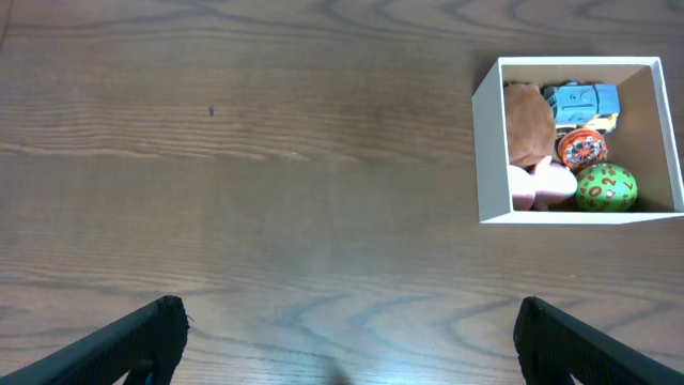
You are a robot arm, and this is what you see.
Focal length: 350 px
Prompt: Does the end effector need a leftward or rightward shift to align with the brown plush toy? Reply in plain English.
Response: Relative to the end effector, the brown plush toy falls on the right.

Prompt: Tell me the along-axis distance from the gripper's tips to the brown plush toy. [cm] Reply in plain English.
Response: Projected onto the approach axis, the distance from the fingertips to the brown plush toy comes to 33.6 cm.

